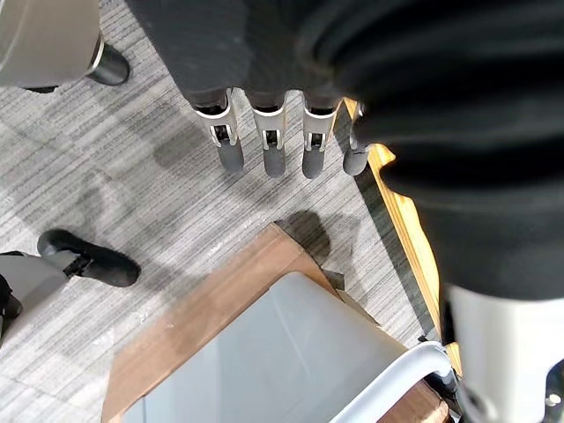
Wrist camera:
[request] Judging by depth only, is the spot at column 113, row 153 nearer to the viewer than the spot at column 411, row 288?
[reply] Yep
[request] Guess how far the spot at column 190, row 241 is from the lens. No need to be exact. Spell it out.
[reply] Twenty-four inches
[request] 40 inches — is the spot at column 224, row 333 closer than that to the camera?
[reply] Yep
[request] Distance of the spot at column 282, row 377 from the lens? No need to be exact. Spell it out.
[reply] Fifteen inches
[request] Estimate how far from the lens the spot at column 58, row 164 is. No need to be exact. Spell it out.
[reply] Nineteen inches
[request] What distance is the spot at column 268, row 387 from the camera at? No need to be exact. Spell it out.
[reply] Fifteen inches
